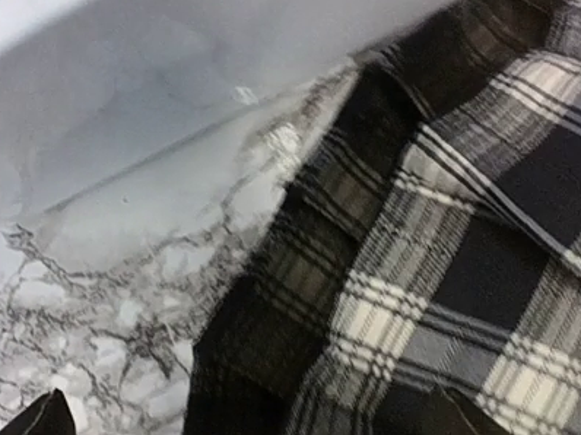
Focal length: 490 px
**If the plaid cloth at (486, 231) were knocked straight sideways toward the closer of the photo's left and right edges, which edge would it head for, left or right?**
right

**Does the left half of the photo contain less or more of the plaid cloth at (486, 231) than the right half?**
less

